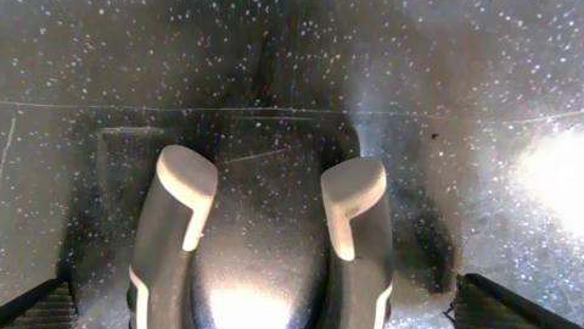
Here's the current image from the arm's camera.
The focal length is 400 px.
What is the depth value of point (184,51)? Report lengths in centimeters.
roughly 7.5 cm
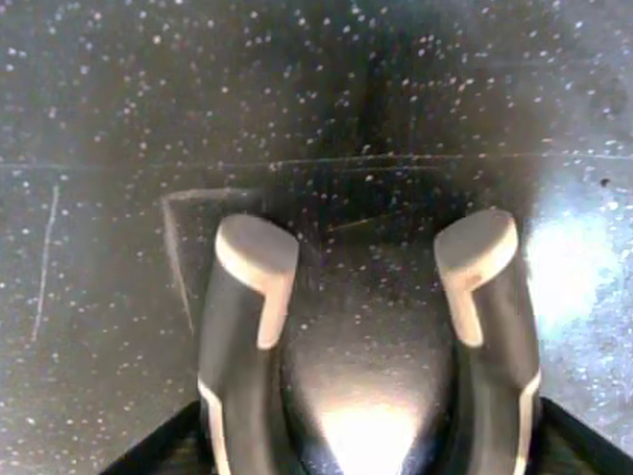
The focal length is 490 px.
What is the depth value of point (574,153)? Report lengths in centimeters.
roughly 7.6 cm
